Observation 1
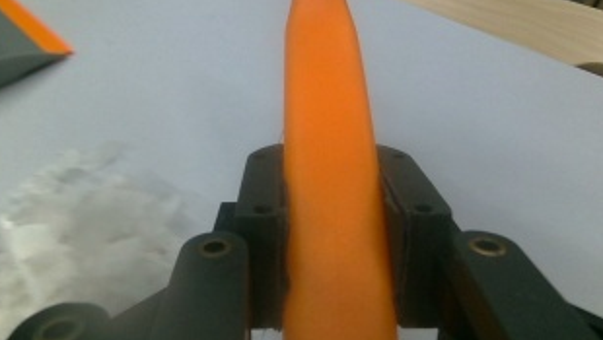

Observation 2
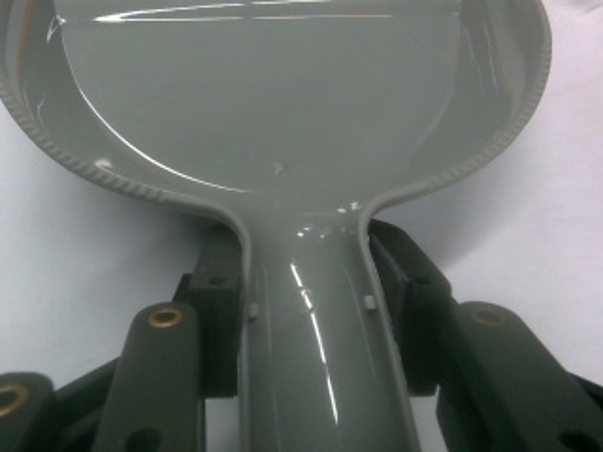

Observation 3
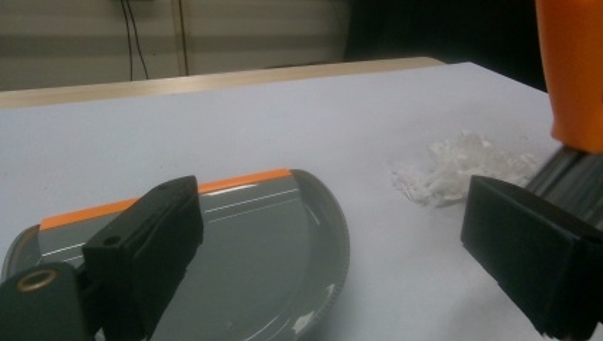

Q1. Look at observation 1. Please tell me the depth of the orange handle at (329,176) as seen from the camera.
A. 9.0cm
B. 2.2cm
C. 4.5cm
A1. A. 9.0cm

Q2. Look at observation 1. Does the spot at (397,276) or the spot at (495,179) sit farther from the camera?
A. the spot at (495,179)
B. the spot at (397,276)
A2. A. the spot at (495,179)

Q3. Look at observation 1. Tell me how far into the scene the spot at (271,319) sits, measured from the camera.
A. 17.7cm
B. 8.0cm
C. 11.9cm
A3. B. 8.0cm

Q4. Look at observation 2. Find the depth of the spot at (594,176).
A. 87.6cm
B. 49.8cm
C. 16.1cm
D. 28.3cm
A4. C. 16.1cm

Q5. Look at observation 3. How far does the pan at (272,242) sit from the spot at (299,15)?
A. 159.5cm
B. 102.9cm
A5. A. 159.5cm

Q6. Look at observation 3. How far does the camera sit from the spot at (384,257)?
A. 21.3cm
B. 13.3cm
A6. A. 21.3cm

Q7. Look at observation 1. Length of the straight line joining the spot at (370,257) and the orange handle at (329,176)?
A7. 1.9cm.

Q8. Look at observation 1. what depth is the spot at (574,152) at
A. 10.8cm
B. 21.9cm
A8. B. 21.9cm

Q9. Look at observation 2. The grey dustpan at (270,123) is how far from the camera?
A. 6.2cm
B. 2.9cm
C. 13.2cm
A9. C. 13.2cm

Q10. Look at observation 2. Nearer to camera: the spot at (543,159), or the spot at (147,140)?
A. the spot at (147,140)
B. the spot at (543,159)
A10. A. the spot at (147,140)

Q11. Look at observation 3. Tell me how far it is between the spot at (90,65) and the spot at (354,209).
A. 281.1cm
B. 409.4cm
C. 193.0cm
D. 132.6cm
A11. D. 132.6cm

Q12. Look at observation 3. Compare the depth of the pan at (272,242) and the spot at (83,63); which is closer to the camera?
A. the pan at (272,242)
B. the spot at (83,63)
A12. A. the pan at (272,242)

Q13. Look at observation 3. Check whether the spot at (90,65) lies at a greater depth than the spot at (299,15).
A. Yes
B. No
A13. B. No

